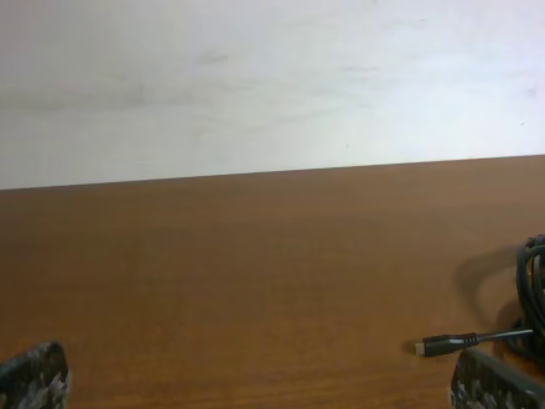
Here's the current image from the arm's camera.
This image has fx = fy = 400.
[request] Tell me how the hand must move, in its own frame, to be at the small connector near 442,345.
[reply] right 0.132 m / down 0.143 m / forward 0.161 m
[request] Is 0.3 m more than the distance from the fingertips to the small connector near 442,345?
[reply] yes
